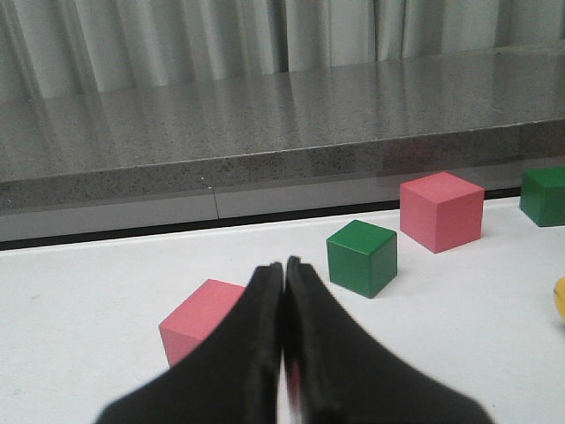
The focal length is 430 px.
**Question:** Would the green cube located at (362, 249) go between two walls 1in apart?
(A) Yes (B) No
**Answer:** B

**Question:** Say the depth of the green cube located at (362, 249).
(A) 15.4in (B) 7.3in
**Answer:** A

